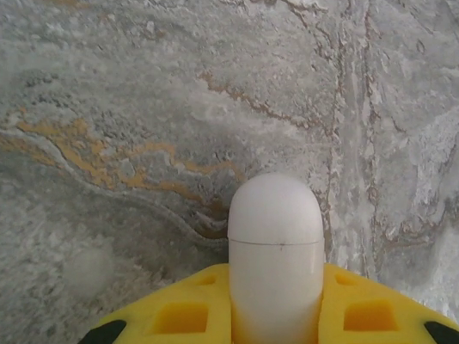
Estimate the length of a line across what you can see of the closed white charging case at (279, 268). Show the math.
Actual size ≈ 2.0 cm
Endpoints: (230, 270), (323, 267)
Size in pixels = √((323 - 230)² + (270 - 267)²) = 93 px
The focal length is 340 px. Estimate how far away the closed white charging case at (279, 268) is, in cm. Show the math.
Depth = focal length × actual size / size in pixels = 340 × 2.0 / 93 = 7.3 cm
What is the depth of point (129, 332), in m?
0.062
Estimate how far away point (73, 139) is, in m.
0.089
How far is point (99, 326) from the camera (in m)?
0.063
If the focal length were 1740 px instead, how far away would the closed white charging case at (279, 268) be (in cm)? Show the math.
Depth = focal length × actual size / size in pixels = 1740 × 2.0 / 93 = 37.4 cm
